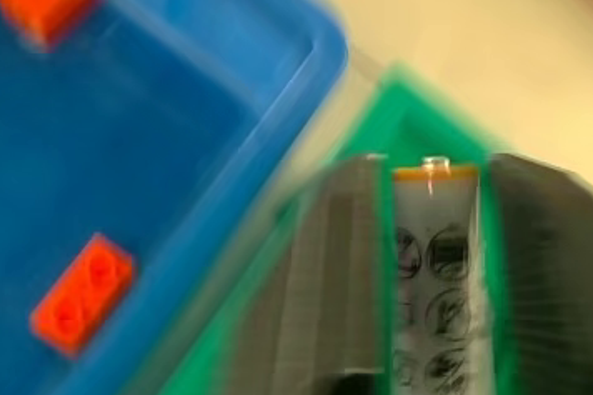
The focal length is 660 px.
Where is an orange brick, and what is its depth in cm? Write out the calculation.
Pixel: (75, 307)
Opposite edges: (48, 342), (120, 248)
Size in pixels = sqrt((120 - 48)^2 + (342 - 248)^2) = 118 px
Actual size ≈ 3.3 cm
Distance from the camera = focal length * actual size / size in pixels = 660 * 3.3 / 118 = 18.5 cm
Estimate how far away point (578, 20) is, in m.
0.310
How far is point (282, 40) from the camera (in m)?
0.247
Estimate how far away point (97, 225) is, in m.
0.214
